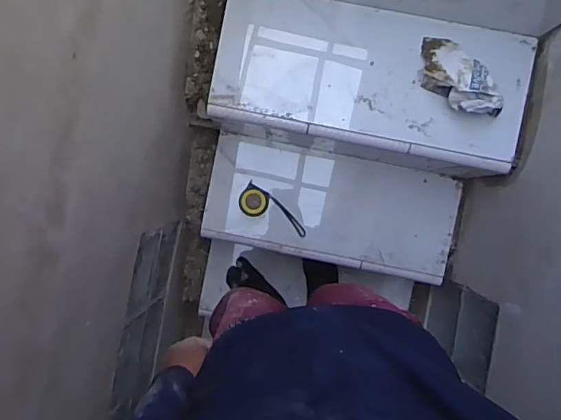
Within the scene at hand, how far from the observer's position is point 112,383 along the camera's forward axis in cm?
92.8

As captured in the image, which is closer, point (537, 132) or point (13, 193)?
point (13, 193)

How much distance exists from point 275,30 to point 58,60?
53.6cm

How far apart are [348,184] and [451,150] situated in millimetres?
286

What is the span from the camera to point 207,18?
97.2 centimetres

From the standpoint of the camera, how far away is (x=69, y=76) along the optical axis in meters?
0.509

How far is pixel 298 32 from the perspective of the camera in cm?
94.0

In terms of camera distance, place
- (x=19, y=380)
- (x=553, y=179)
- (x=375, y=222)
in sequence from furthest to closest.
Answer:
(x=375, y=222)
(x=553, y=179)
(x=19, y=380)

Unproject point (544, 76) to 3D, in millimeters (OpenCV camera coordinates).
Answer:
(478, -242, 903)

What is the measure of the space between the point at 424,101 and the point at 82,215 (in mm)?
644

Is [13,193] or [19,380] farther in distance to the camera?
[19,380]

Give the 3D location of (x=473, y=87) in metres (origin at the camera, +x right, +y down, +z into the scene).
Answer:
(0.340, -0.216, 0.877)

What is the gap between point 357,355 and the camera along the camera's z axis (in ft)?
1.379

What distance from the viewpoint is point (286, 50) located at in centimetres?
93.1

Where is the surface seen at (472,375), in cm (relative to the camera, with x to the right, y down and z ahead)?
(37.6, 32.5, 97.6)

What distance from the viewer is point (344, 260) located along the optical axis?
1.189 m

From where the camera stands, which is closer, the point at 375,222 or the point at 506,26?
the point at 506,26

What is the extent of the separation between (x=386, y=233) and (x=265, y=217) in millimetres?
288

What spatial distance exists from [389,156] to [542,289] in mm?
472

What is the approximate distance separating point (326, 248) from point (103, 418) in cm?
59.9

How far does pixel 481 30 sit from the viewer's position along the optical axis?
3.053 ft

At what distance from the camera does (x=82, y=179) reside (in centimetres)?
58.9

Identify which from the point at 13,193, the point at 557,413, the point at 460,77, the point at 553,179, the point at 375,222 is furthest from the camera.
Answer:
the point at 375,222
